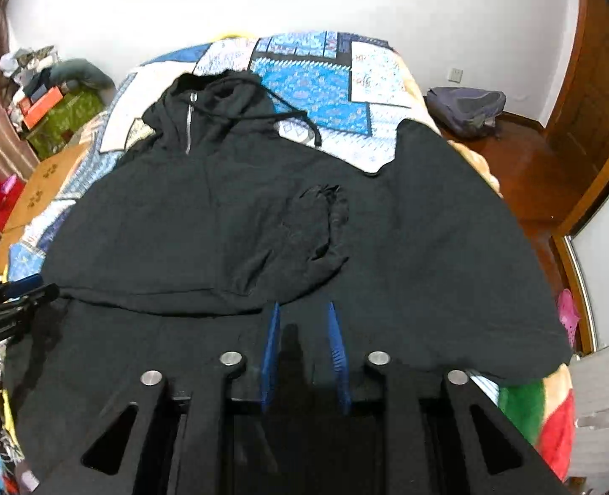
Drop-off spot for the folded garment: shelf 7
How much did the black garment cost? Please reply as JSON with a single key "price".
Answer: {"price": "can't tell from the photo"}
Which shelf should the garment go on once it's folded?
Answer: It should go on shelf 7.
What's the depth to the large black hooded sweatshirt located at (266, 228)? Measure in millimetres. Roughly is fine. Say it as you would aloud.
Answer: Two hundred thirty millimetres.
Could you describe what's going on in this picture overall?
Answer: A black hooded garment is spread out over a surface covered with a colourful patterned cloth, with black gripper parts with blue tips reaching in from the bottom. Behind it are a pale wall, a reddish-brown floor with a grey bag on it, and a brown door on the right. Assorted items are piled up at the left edge.
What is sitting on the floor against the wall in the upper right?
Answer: A grey bag, possibly a backpack
